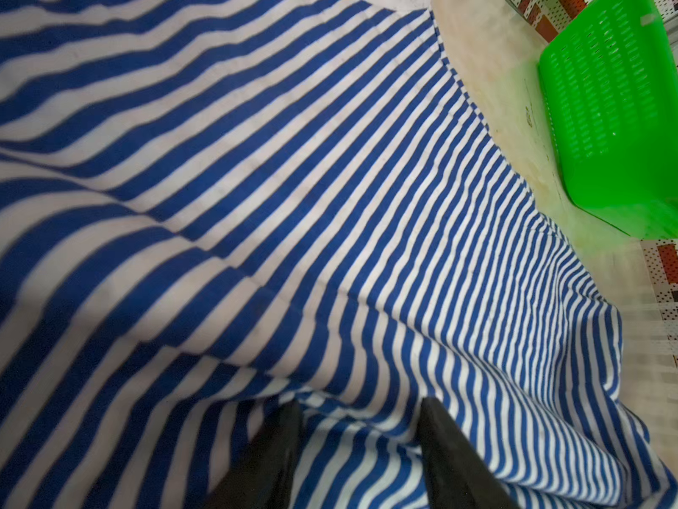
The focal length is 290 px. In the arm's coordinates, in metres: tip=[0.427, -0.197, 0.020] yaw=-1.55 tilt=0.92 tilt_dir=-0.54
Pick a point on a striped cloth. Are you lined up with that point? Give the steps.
Striped cloth: at (246, 223)
Spot straight below the gripper: (344, 413)
Offset right in the image ~ -0.037 m
Offset up in the image ~ 0.060 m
Image right, in the arm's axes = (cos(yaw), sin(yaw)) = (cos(-1.55), sin(-1.55)) = (0.021, -1.000)
Image up, in the arm's axes = (-sin(yaw), cos(yaw)) = (1.000, 0.021)
Move = offset right * image right + offset up * image up = -0.037 * (0.021, -1.000) + 0.060 * (1.000, 0.021) = (0.059, 0.038) m
New position = tip + move = (0.427, -0.197) + (0.059, 0.038) = (0.486, -0.159) m
Length of the move = sqrt(0.059**2 + 0.038**2) = 0.070 m
Lined up (within 0.02 m)? 0.070 >= 0.02, so no
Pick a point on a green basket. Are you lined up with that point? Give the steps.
Green basket: at (630, 154)
Spot straight below the gripper: (344, 413)
Offset right in the image ~ 0.278 m
Offset up in the image ~ 0.171 m
Image right, in the arm's axes = (cos(yaw), sin(yaw)) = (cos(-1.55), sin(-1.55)) = (0.021, -1.000)
Image up, in the arm's axes = (-sin(yaw), cos(yaw)) = (1.000, 0.021)
Move = offset right * image right + offset up * image up = 0.278 * (0.021, -1.000) + 0.171 * (1.000, 0.021) = (0.177, -0.274) m
New position = tip + move = (0.427, -0.197) + (0.177, -0.274) = (0.604, -0.471) m
Length of the move = sqrt(0.177**2 + (-0.274)**2) = 0.326 m
Lined up (within 0.02 m)? 0.326 >= 0.02, so no
